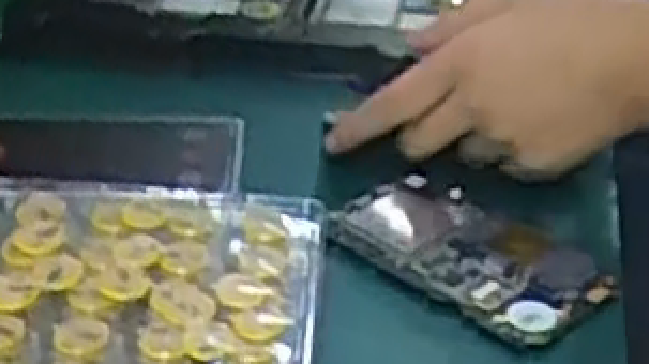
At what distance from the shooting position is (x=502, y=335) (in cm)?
54.9

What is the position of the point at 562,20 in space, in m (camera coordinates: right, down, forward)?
(0.104, -0.071, 0.600)

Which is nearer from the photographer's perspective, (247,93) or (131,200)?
(131,200)

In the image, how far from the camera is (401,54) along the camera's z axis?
0.720 m

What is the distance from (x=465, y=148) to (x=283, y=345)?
0.548 ft

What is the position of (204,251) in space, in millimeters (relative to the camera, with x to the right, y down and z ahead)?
(-48, 28, 549)

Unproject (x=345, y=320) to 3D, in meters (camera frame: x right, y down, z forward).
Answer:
(0.009, 0.055, 0.547)

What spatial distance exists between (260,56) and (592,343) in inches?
10.69

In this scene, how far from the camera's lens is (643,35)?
0.607m

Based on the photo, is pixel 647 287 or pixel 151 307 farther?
pixel 647 287

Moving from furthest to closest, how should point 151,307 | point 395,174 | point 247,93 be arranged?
point 247,93
point 395,174
point 151,307

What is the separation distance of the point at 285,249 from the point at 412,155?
11.8cm

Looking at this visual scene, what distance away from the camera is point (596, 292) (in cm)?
56.2

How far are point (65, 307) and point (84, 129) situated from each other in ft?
0.556

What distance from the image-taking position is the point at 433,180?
2.074 ft

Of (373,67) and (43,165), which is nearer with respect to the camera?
(43,165)

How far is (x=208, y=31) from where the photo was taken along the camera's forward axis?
749mm

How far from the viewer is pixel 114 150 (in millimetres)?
659

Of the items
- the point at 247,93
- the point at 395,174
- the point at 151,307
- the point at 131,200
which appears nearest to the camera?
the point at 151,307

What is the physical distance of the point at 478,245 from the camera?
0.594 m

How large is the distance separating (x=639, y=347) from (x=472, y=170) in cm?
16.9

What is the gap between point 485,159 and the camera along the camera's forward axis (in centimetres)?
62.8

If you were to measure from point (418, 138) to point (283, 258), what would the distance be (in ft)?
0.407
